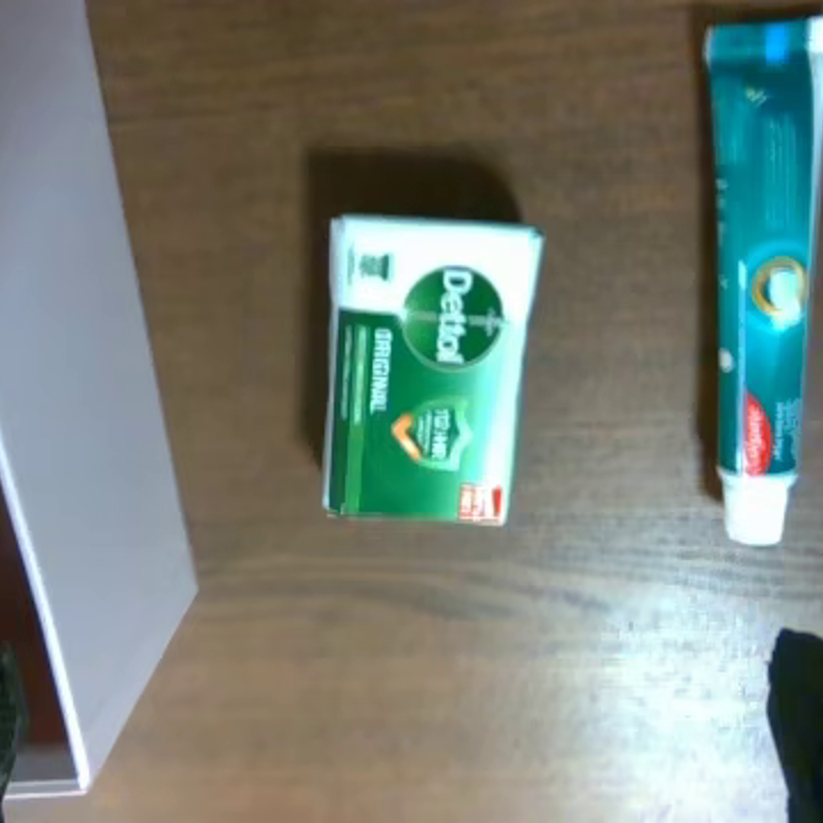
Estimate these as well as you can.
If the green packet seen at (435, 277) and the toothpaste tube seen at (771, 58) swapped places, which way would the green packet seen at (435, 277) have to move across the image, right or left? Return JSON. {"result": "right"}
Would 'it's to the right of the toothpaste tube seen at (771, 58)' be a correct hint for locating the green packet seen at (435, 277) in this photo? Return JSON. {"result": "no"}
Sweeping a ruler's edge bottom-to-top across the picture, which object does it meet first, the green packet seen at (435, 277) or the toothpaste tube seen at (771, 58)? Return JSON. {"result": "the green packet"}
